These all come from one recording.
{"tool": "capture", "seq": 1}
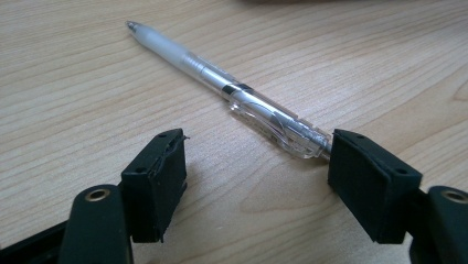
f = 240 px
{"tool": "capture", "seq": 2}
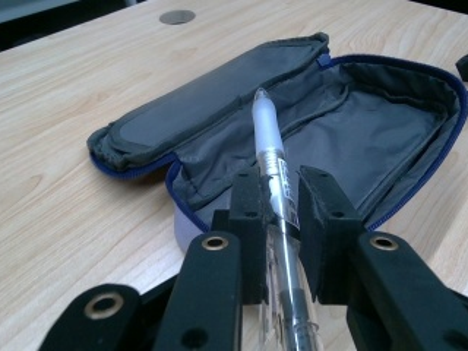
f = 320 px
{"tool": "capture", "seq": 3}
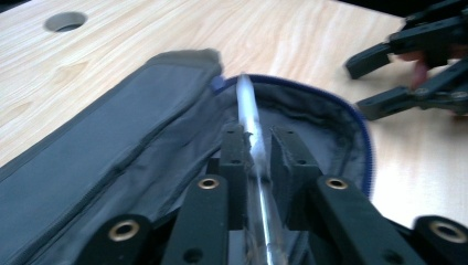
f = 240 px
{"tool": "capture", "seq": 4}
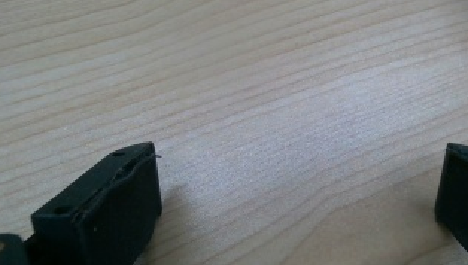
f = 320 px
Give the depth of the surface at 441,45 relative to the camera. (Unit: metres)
About 0.126 m.
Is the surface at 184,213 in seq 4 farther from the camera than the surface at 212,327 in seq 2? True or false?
True.
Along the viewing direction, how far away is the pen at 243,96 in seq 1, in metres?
About 0.121 m.
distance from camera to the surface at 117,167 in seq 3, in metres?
About 0.139 m.
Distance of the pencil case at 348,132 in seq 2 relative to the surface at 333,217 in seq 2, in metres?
About 0.191 m.
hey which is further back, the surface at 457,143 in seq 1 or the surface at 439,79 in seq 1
The surface at 439,79 in seq 1.
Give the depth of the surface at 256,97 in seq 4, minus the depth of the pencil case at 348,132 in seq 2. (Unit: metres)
-0.127 m.
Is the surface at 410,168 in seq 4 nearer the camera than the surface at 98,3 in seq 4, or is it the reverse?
The surface at 410,168 in seq 4.
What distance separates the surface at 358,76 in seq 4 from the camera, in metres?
About 0.122 m.
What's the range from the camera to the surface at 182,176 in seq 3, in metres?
About 0.168 m.
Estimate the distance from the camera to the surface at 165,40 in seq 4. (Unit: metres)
About 0.138 m.
